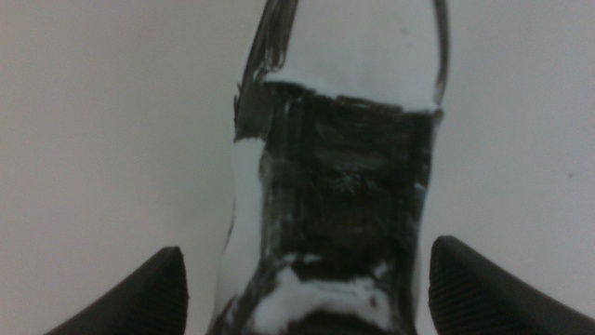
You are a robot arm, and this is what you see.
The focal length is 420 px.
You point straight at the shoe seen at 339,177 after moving 0.3cm to the right and 3.8cm up.
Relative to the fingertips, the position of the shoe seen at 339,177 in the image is higher.
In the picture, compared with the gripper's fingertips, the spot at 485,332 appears lower.
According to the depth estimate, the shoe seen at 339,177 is 8.3cm from the camera.
